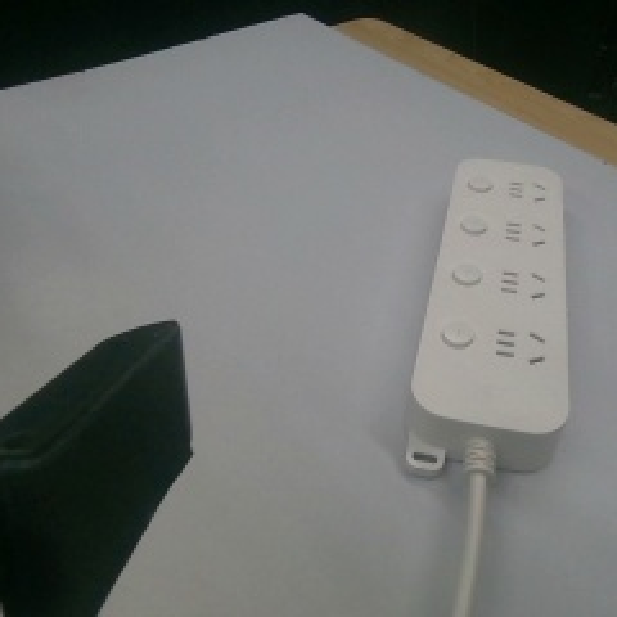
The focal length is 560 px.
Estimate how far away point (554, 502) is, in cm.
23.7
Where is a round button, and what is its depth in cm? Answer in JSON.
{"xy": [458, 335], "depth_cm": 25.7}
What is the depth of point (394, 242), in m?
0.356
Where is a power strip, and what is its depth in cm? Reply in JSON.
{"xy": [489, 379], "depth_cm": 24.2}
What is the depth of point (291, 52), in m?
0.560
